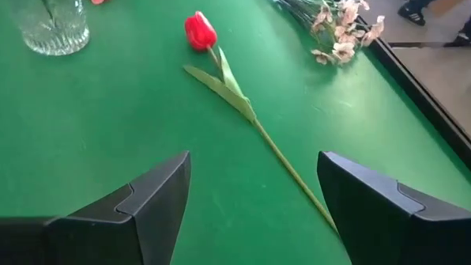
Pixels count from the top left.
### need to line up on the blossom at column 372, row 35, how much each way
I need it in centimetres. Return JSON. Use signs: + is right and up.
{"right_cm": 19.3, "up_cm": 4.1}

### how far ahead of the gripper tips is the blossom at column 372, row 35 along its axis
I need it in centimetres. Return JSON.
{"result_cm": 31.0}

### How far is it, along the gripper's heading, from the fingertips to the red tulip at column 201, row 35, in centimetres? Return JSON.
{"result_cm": 22.4}

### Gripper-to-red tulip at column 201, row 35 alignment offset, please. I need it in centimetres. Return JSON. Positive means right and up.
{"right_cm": -5.3, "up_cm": 4.3}

